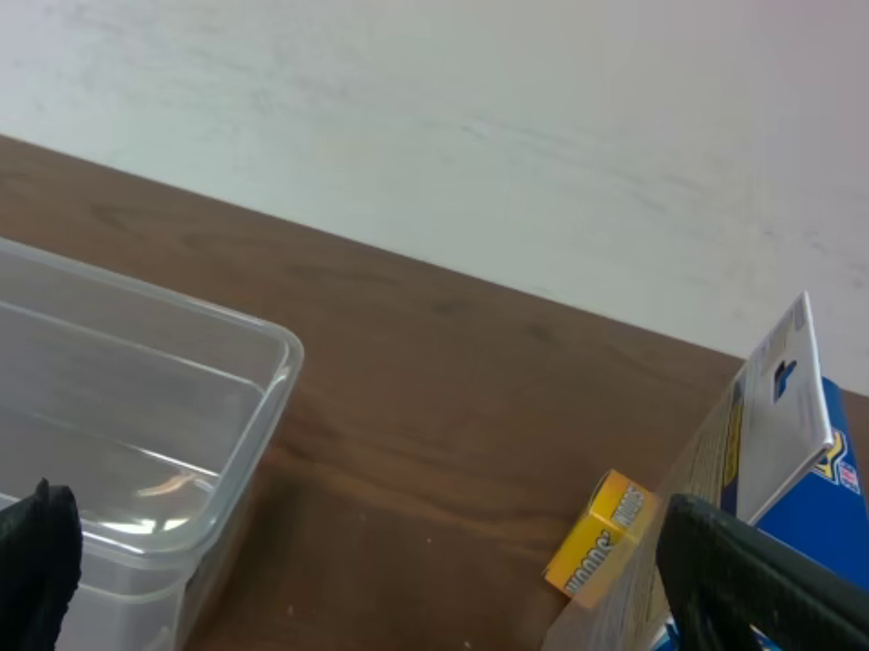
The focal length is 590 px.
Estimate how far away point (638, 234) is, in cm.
55.9
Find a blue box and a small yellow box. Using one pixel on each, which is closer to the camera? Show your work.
Blue box: at (842, 489), depth ≈ 13.7 cm
Small yellow box: at (600, 532), depth ≈ 27.8 cm
Depths: 13.7 < 27.8
Closer to the camera: blue box
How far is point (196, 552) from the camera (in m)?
0.18
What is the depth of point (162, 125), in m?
0.60
